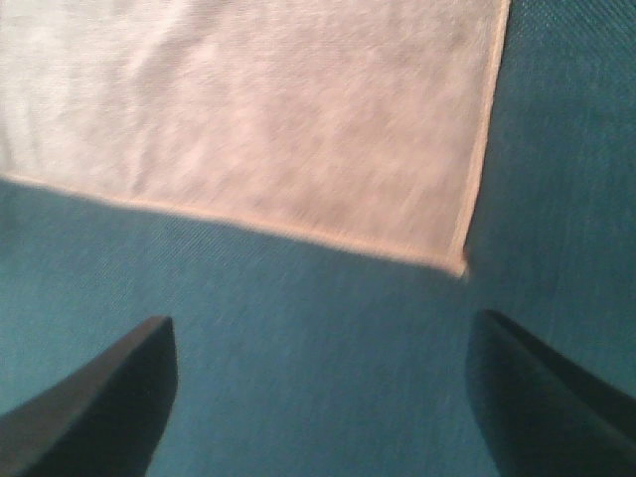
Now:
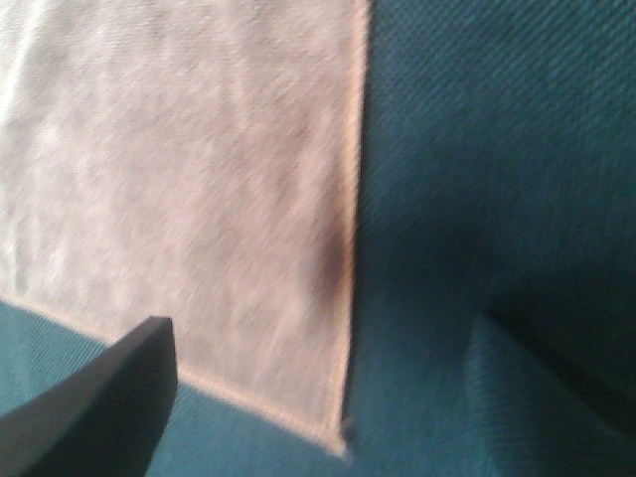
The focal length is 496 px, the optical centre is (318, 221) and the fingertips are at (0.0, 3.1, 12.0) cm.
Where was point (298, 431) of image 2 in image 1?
[424, 263]
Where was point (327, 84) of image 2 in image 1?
[482, 3]
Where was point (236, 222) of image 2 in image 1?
[389, 107]
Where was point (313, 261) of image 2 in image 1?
[455, 129]
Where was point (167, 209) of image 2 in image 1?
[322, 103]
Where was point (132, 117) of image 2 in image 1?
[299, 34]
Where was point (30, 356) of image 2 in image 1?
[148, 249]
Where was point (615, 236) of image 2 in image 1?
out of view
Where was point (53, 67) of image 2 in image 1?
out of view
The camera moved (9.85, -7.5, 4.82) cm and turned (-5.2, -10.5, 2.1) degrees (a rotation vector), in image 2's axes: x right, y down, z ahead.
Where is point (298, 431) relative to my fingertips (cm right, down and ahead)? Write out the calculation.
Same point in image 1: (424, 263)
Lens distortion: small
Corrected for the turn = (424, 263) rotated by (5.2, 10.5, -2.1) degrees = (524, 213)
Disparity in x = 524 - 298 = 226 px
Pixels from centre = 524 - 318 = 206 px
Depth = (focal length × move right - pixels from centre × move ahead) / disparity = (496 × 9.85 - 206 × 4.82) / 226 = (4885.6 - 992.92) / 226 = 3892.68 / 226 = 17.2 cm
Right of the camera = (x - centre x) × depth / focal length = (298 - 318) × 17.2 / 496 = -0.7 cm
Down from the camera = (y - centre y) × depth / focal length = (431 - 221) × 17.2 / 496 = 7.3 cm
Offset = (right, down, depth) - fingertips = (-0.7, 7.3, 17.2) - (0.0, 3.1, 12.0) = (-0.7, 4.2, 5.2) cm
Would closing now pinch that exact spot? no
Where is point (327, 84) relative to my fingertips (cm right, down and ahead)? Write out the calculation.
Same point in image 1: (482, 3)
Lens distortion: small
Corrected for the turn = (482, 3) rotated by (5.2, 10.5, -2.1) degrees = (592, -83)
Disparity in x = 592 - 327 = 265 px
Pixels from centre = 592 - 318 = 274 px
Depth = (focal length × move right - pixels from centre × move ahead) / disparity = (496 × 9.85 - 274 × 4.82) / 265 = (4885.6 - 1320.68) / 265 = 3564.92 / 265 = 13.5 cm
Right of the camera = (x - centre x) × depth / focal length = (327 - 318) × 13.5 / 496 = 0.2 cm
Down from the camera = (y - centre y) × depth / focal length = (84 - 221) × 13.5 / 496 = -3.7 cm
Offset = (right, down, depth) - fingertips = (0.2, -3.7, 13.5) - (0.0, 3.1, 12.0) = (0.2, -6.8, 1.5) cm
Would closing now pinch that exact spot? no
